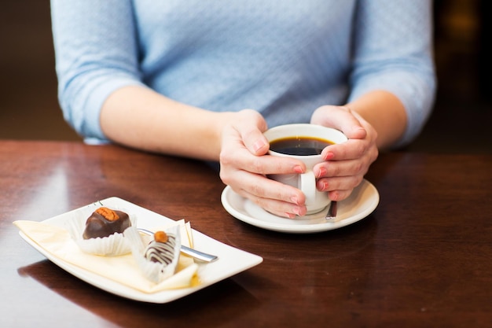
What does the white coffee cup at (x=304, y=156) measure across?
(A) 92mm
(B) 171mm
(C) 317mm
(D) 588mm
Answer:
A
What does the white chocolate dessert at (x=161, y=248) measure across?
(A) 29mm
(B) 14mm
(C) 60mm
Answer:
A
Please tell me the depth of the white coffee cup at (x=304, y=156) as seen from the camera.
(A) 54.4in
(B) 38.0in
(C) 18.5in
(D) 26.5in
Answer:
B
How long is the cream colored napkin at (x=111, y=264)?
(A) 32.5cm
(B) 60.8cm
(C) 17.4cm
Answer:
C
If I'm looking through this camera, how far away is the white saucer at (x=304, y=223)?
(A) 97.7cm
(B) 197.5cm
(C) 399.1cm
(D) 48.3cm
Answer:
A
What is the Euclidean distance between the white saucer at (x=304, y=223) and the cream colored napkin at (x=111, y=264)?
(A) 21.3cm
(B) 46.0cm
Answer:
A
